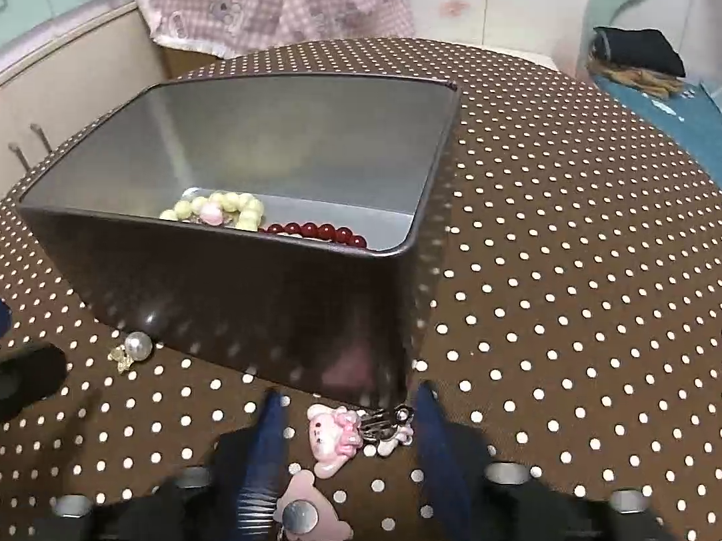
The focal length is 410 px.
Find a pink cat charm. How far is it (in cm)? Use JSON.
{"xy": [337, 442], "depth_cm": 11.8}
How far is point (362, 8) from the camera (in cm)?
93.9
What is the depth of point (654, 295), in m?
0.145
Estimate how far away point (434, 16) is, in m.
1.272
